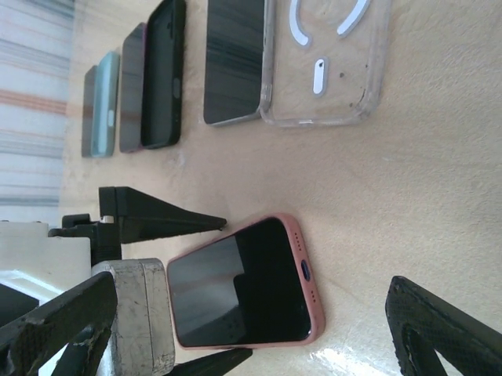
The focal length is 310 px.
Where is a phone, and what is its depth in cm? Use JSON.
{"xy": [243, 290], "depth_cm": 20.3}
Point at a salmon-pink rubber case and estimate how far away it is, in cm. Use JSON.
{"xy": [312, 299], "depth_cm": 16.5}
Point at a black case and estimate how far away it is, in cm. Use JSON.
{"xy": [165, 43], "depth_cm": 31.8}
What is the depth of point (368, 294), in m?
0.147
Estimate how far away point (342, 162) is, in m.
0.162
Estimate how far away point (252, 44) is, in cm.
21.1
